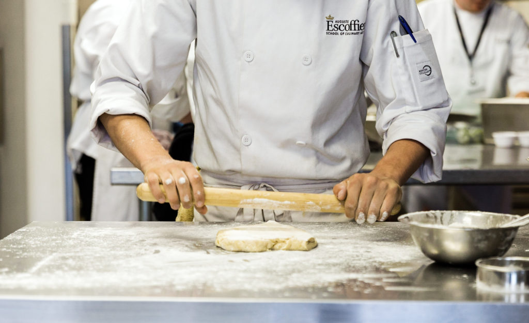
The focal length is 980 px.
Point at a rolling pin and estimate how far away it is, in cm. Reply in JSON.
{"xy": [263, 199], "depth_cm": 171.7}
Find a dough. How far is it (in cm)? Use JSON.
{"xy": [264, 237], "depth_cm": 159.7}
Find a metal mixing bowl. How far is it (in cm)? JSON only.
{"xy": [461, 234], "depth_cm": 146.8}
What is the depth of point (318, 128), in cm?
191.4
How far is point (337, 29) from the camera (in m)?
1.917
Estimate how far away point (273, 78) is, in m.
1.900
